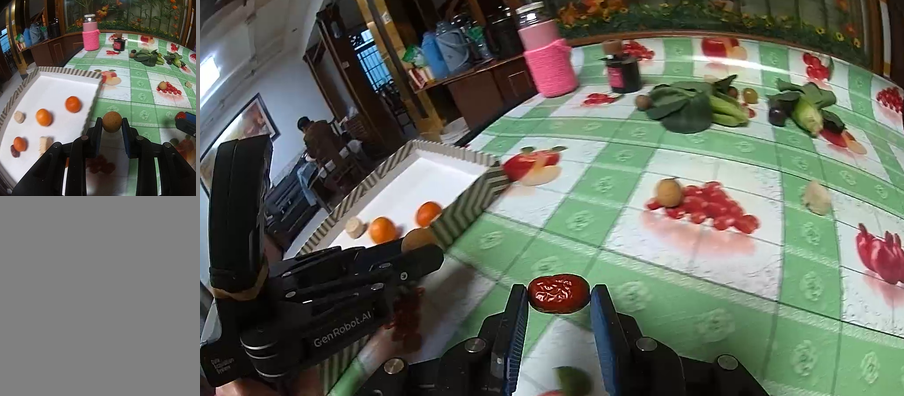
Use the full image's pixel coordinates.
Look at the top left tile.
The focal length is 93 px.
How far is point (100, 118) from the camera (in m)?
0.116
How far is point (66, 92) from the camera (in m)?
0.210
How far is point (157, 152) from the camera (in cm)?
6.4
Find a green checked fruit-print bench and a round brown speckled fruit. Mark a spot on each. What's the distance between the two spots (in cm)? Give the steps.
Green checked fruit-print bench: pixel (142, 84), depth ~ 24.8 cm
Round brown speckled fruit: pixel (112, 122), depth ~ 10.7 cm
Difference across the image ~ 11.0 cm
Depth difference = 24.8 - 10.7 = 14.1 cm
Total distance = sqrt(difference across the image**2 + depth difference**2) = sqrt(11.0**2 + 14.1**2) = 17.9 cm
